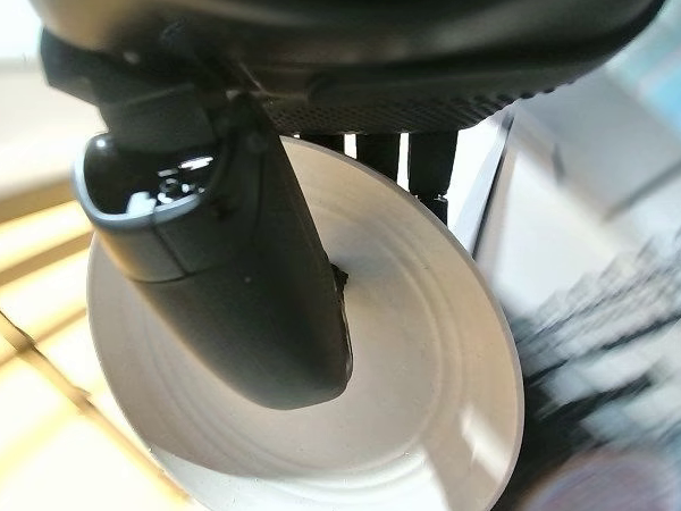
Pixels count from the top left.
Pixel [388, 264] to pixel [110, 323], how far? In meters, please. Approximately 0.131m.
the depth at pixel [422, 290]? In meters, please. Somewhere near 0.121m.
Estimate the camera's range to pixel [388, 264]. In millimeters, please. Maybe 122mm.
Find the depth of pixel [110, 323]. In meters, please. Estimated at 0.158m.
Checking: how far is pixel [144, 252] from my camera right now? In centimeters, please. 5.6cm from the camera.
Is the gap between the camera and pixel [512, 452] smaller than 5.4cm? No
